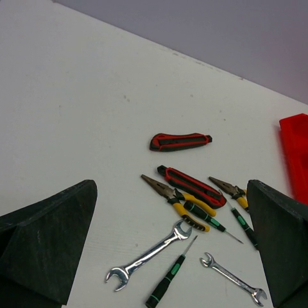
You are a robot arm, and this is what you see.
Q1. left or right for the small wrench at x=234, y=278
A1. right

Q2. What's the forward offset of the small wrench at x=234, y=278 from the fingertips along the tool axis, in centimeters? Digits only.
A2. 4

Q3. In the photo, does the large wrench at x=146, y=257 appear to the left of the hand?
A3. yes

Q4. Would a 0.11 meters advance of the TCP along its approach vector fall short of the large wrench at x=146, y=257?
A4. no

